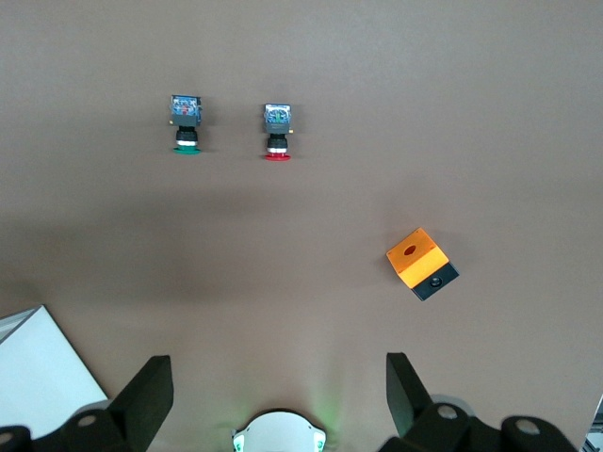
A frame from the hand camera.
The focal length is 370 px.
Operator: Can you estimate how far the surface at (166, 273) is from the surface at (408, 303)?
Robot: 42.3 cm.
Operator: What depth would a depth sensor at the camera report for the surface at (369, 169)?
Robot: 55.4 cm.
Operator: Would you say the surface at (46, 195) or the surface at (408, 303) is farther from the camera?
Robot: The surface at (408, 303).
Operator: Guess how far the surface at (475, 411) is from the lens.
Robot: 75.9 cm.
